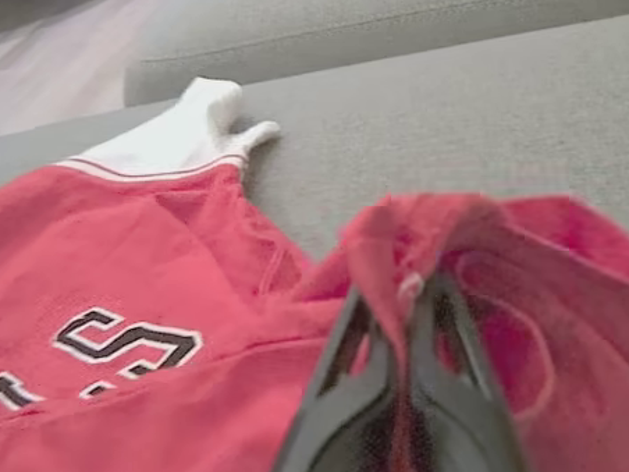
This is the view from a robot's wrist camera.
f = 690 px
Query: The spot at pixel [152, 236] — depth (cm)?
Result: About 28.0 centimeters.
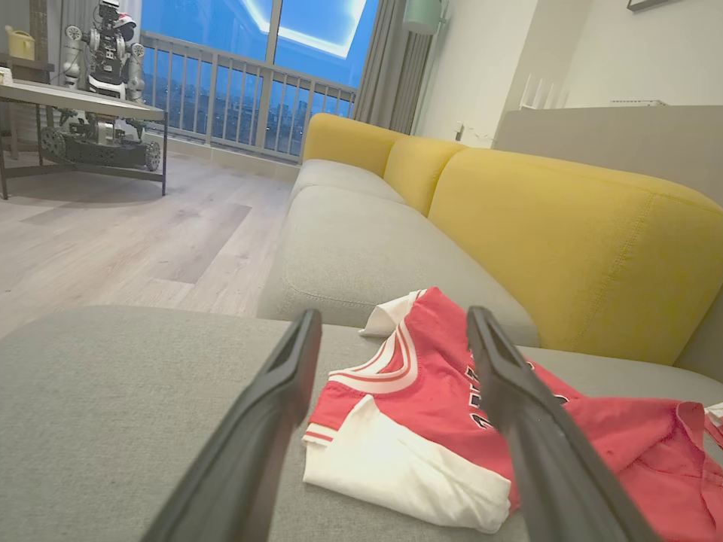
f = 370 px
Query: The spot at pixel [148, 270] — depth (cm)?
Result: About 125.5 centimeters.
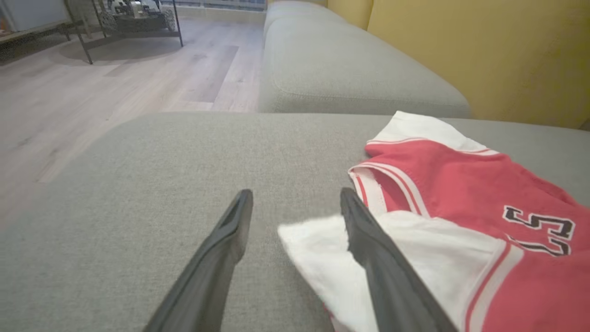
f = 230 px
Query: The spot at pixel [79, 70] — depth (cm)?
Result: About 131.9 centimeters.
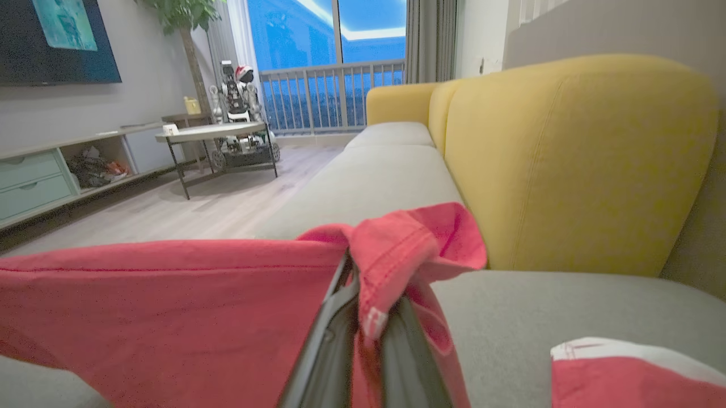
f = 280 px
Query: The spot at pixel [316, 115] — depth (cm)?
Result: About 354.7 centimeters.
